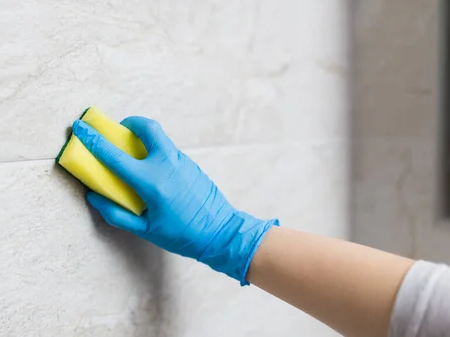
The spot at (136, 310) appears at a camera distance of 0.848m.
The estimated distance from the spot at (13, 3) to the blue rubber glove seen at (175, 201) is 0.221m.
The sponge appears at a camera distance of 0.760m.
Along the camera's viewing axis, the blue rubber glove is 0.782m out.
Judging by eye, the spot at (13, 3) is 0.715m from the camera.
The depth of the spot at (146, 282) is 0.855m.
